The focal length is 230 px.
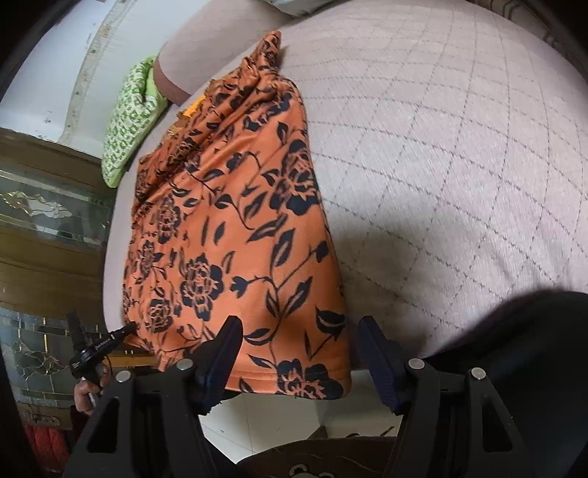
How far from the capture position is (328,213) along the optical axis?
15.6 centimetres

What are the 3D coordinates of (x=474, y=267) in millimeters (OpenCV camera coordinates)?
(96, 6, 94)

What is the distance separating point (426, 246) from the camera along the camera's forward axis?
114 mm

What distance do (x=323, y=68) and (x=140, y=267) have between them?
401mm

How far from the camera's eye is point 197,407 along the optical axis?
60mm

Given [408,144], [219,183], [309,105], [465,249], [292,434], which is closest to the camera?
[465,249]

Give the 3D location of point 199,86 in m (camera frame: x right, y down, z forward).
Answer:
(-0.282, -0.490, 0.475)

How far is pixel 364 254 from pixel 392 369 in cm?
7.8

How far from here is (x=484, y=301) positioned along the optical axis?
8.8 centimetres

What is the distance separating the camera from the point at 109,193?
3.087 feet

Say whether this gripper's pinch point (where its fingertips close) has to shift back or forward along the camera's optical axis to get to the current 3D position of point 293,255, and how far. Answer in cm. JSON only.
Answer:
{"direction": "forward", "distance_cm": 2.6}

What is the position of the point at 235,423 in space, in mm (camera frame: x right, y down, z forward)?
(-236, 645, 674)

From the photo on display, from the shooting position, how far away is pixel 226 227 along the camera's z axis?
20.1cm

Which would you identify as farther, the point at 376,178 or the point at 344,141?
the point at 344,141

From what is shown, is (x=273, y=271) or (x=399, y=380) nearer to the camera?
(x=399, y=380)

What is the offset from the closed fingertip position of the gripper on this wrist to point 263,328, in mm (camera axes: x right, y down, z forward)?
(-26, 18, 33)

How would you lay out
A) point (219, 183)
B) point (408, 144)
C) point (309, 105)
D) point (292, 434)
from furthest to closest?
point (292, 434)
point (219, 183)
point (309, 105)
point (408, 144)

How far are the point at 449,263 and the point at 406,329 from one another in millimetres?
45

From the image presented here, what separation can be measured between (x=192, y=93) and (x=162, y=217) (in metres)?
0.481

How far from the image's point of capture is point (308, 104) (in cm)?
19.2

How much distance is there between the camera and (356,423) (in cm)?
43.1

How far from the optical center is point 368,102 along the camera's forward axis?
14.9 cm

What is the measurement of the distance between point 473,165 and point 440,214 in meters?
0.040

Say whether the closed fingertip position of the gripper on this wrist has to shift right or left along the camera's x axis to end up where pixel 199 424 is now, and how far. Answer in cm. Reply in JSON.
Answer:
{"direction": "left", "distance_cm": 3.1}

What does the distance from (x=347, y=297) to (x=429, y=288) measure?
0.174 feet

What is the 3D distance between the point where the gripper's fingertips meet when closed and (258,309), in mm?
48
